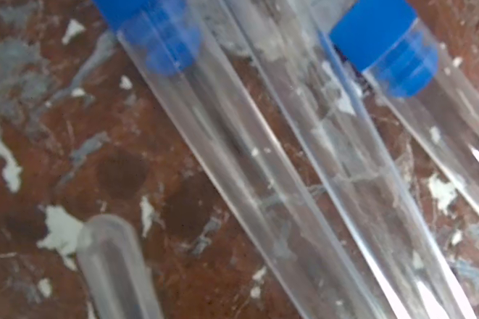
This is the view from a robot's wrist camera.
[request] If the arm on the image's right takes whichever of the two is further right, which does it take, the pipette at (107, 254) or the blue cap at (377, 36)?
[reply] the blue cap
[request] Which of the pipette at (107, 254) or the blue cap at (377, 36) has the larger y coordinate if y increases downward in the image?
[reply] the pipette
[request] Scanning the photo from top to bottom, which of the pipette at (107, 254) or the blue cap at (377, 36) would you reach first?
[reply] the blue cap
[request] To switch this shot from landscape to portrait, suppose you rotate it a quarter turn to the left, counterclockwise. Would the blue cap at (377, 36) then sit below or above the pipette at (107, 254)?
[reply] above
